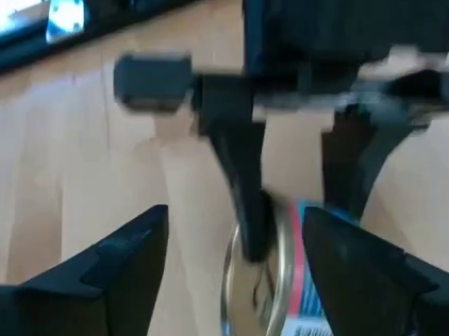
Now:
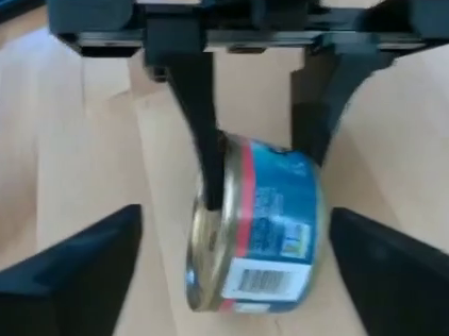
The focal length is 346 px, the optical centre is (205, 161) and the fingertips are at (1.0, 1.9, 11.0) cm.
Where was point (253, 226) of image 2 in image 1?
[305, 284]
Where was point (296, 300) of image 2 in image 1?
out of view
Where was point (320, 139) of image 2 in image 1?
[357, 198]
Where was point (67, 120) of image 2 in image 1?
[92, 165]
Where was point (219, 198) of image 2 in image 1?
[264, 250]
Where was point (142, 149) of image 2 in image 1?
[169, 196]
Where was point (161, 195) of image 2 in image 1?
[189, 243]
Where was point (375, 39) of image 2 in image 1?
[406, 108]
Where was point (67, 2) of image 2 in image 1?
[134, 72]
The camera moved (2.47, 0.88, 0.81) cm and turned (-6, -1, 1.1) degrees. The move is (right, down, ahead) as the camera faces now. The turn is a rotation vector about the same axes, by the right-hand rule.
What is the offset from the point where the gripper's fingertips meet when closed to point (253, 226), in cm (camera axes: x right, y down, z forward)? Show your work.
Match in image 1: (305, 284)
Lens distortion: small
Corrected for the turn = (305, 284) rotated by (6, 1, -1.1) degrees = (310, 243)
Parallax in x = 310 − 253 = 57 px
Pixels from centre = 310 − 205 = 105 px
Depth = (focal length × move right − pixels from centre × move ahead) ÷ parallax = (346 × 2.47 − 105 × 0.81) ÷ 57 = (854.62 − 85.05) ÷ 57 = 769.57 ÷ 57 = 13.5 cm
Right of the camera = (x − centre x) × depth ÷ focal length = (253 − 205) × 13.5 ÷ 346 = 1.9 cm
Down from the camera = (y − centre y) × depth ÷ focal length = (226 − 161) × 13.5 ÷ 346 = 2.5 cm
From the fingertips = (right, down, depth) − fingertips = (1.9, 2.5, 13.5) − (1.0, 1.9, 11.0) = (0.9, 0.6, 2.5) cm
Between the fingers? no
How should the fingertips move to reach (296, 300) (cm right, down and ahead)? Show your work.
Match in image 1: out of view, so can't triangulate
Depth ≈ 13.9 cm
Right of the camera = (x − centre x) × depth ÷ focal length = (296 − 205) × 13.9 ÷ 346 = 3.7 cm
Down from the camera = (y − centre y) × depth ÷ focal length = (300 − 161) × 13.9 ÷ 346 = 5.6 cm
From the fingertips = (right, down, depth) − fingertips = (3.7, 5.6, 13.9) − (1.0, 1.9, 11.0) = (2.7, 3.7, 2.9) cm
Between the fingers? no
